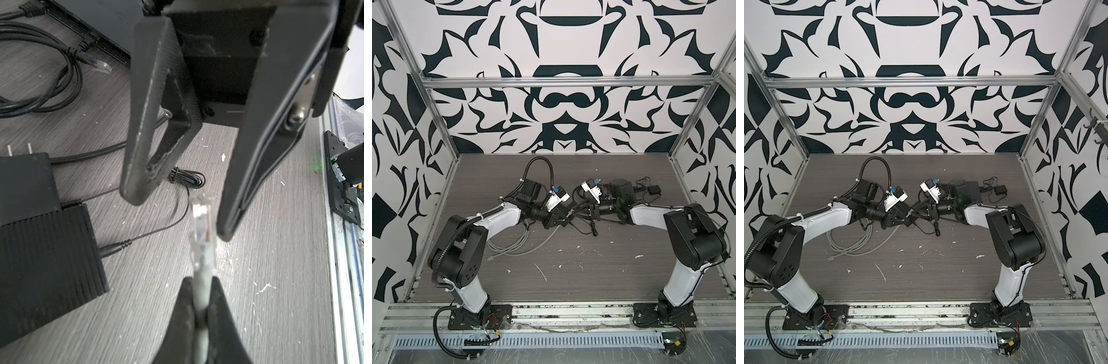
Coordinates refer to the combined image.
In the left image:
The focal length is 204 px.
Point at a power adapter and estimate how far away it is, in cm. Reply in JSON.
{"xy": [23, 185], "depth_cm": 15.0}
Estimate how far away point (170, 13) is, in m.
0.092
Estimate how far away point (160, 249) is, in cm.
20.3
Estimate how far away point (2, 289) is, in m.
0.123
